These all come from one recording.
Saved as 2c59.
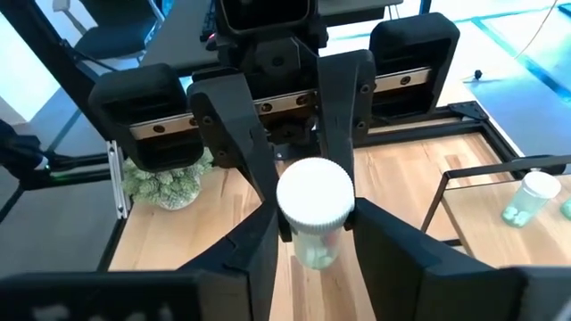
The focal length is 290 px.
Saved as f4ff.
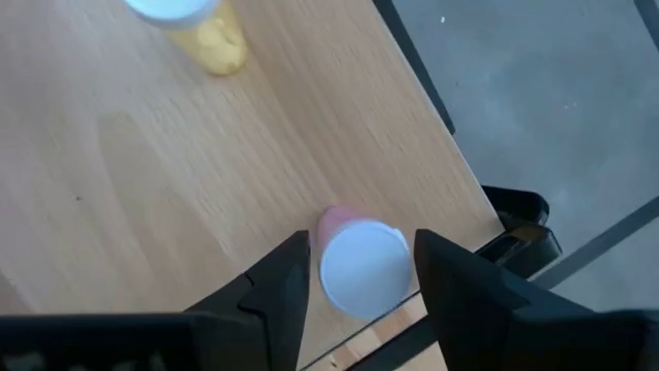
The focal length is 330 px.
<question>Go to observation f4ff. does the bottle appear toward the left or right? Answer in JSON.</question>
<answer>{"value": "left"}</answer>
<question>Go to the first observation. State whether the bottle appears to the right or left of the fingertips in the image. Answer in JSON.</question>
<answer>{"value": "right"}</answer>
